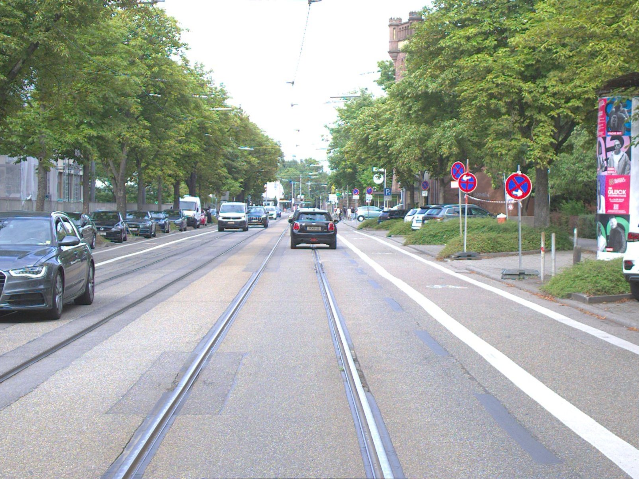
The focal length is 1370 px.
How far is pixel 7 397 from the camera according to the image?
1073 centimetres

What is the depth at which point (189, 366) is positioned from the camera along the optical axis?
1306 cm

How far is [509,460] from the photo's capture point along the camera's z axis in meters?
8.19

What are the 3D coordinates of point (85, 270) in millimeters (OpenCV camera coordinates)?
(-3306, 429, 19311)

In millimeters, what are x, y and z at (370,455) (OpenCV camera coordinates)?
(311, 1322, 8438)

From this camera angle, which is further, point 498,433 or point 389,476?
point 498,433

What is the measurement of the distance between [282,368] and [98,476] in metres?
5.23

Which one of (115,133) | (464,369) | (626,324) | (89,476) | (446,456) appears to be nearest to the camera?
(89,476)

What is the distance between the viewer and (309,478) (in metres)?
7.62

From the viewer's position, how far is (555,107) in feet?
139

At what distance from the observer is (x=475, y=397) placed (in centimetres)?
1119

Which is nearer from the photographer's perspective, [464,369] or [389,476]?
[389,476]

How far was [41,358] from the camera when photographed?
13.6 meters

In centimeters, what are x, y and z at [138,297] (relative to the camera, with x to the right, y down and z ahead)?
(-304, 96, 2293)

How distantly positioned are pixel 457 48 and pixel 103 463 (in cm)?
3745

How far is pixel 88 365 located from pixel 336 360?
2447 mm

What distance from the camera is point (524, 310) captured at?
21.3m

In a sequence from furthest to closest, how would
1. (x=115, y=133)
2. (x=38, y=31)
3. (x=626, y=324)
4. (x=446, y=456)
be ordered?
(x=115, y=133) > (x=38, y=31) > (x=626, y=324) > (x=446, y=456)

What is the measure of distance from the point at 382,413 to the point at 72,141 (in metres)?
46.4

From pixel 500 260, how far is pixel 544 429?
1185 inches

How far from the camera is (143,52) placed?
5718 centimetres

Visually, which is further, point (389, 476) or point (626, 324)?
point (626, 324)

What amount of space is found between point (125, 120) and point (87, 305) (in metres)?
37.0
